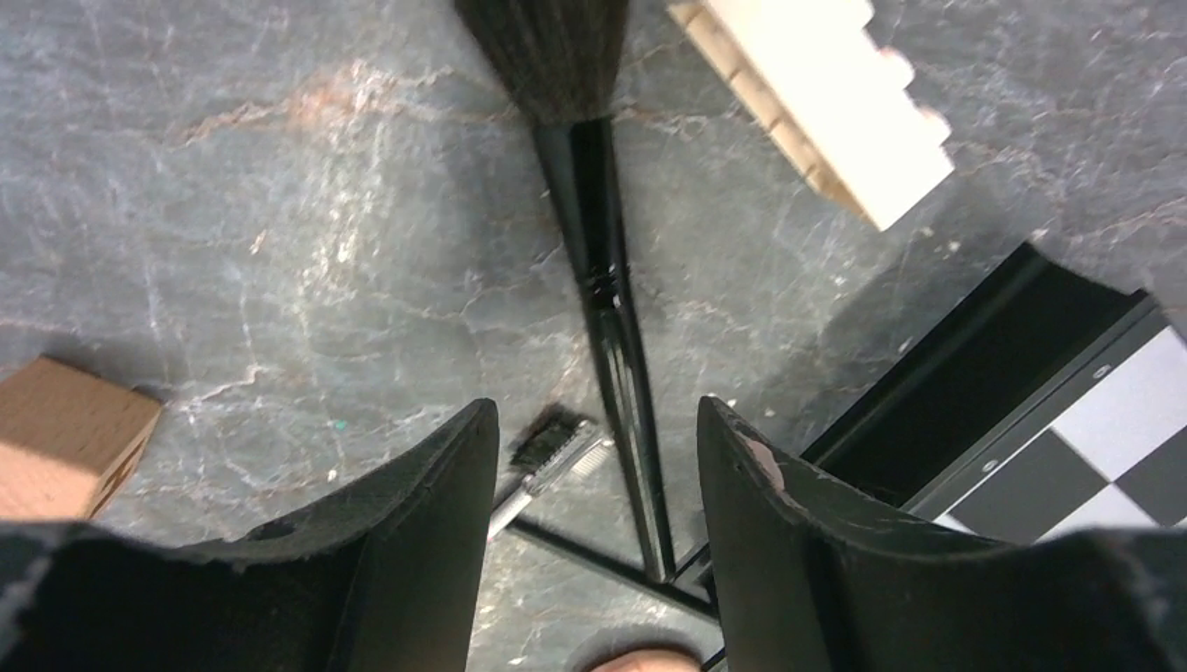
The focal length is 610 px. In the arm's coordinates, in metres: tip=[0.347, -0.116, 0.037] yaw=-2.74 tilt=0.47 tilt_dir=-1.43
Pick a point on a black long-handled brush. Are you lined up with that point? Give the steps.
Black long-handled brush: at (550, 41)
Going straight down, the gripper lands at: (583, 365)
Gap right in the picture ≈ -0.007 m
Gap up in the picture ≈ 0.082 m
Picture right, in the arm's axes = (cos(yaw), sin(yaw)) = (cos(-2.74), sin(-2.74)) = (-0.920, -0.391)
Picture up, in the arm's axes = (-sin(yaw), cos(yaw)) = (0.391, -0.920)
Move = gap right × picture right + gap up × picture up = -0.007 × (-0.920, -0.391) + 0.082 × (0.391, -0.920) = (0.039, -0.073) m
Target = tip + move = (0.347, -0.116) + (0.039, -0.073) = (0.386, -0.189) m
Length of the move = √(0.039² + (-0.073)²) = 0.083 m
Lined up (within 0.02 m)? 0.083 ≥ 0.02, so no
